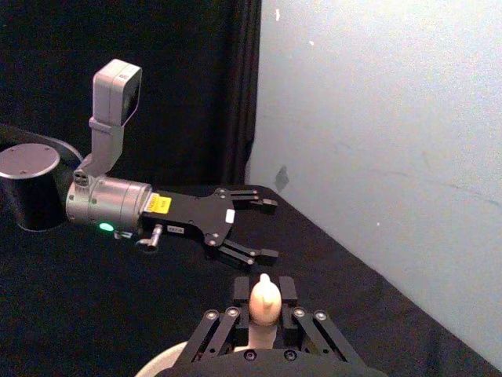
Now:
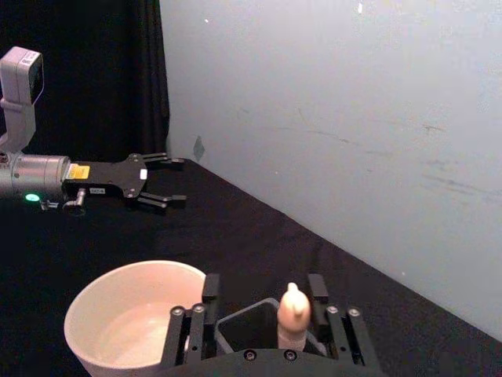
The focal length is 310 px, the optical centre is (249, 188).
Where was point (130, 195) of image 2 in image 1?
[212, 243]
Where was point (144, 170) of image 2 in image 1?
[231, 211]
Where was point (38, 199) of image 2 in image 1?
[112, 229]
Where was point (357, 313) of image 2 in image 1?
on the gripper
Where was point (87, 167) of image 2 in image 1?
[168, 200]
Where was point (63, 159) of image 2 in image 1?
[145, 187]
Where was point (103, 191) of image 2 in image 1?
[181, 230]
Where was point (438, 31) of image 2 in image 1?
out of view
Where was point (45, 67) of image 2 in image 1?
[142, 84]
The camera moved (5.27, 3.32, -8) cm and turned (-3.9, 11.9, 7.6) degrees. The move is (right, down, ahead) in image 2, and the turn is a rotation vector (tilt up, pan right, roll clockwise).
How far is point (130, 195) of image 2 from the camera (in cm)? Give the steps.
Same point in image 1: (212, 243)
Lens distortion: small
Corrected for the turn = (212, 243) rotated by (3.9, -11.9, -7.6) degrees = (152, 232)
Disparity in y = 232 - 195 = 37 px
Pixels from centre = 232 - 188 = 44 px
Depth = (focal length * move down - pixels from centre * move ahead) / disparity = (310 * 3.32 - 44 * (-8)) / 37 = (1029.2 - (-352)) / 37 = 1381.2 / 37 = 37.3 cm
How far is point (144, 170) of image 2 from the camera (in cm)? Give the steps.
Same point in image 1: (231, 211)
Lens distortion: small
Corrected for the turn = (231, 211) rotated by (3.9, -11.9, -7.6) degrees = (167, 197)
Disparity in y = 197 - 170 = 27 px
Pixels from centre = 197 - 188 = 9 px
Depth = (focal length * move down - pixels from centre * move ahead) / disparity = (310 * 3.32 - 9 * (-8)) / 27 = (1029.2 - (-72)) / 27 = 1101.2 / 27 = 40.8 cm
